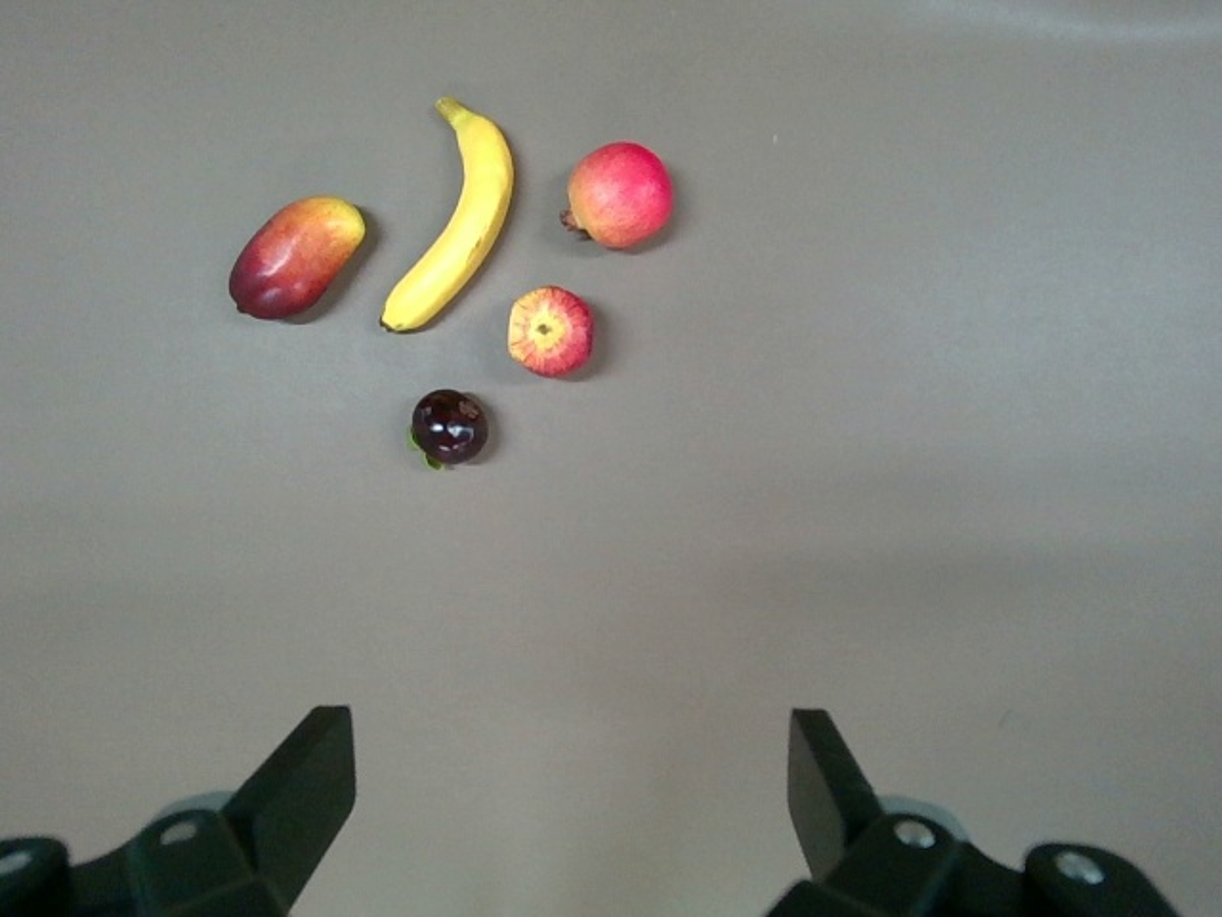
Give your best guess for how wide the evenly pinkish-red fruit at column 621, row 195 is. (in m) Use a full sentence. The evenly pinkish-red fruit at column 621, row 195 measures 0.078 meters across.
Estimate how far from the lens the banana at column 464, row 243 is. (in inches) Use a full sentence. In camera coordinates, the banana at column 464, row 243 has a depth of 22.8 inches.
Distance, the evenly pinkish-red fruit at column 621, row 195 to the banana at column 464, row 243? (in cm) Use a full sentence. The evenly pinkish-red fruit at column 621, row 195 and the banana at column 464, row 243 sit about 13.1 centimeters from each other.
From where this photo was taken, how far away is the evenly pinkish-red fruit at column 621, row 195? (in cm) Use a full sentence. Looking through the camera, the evenly pinkish-red fruit at column 621, row 195 is about 53.8 centimeters away.
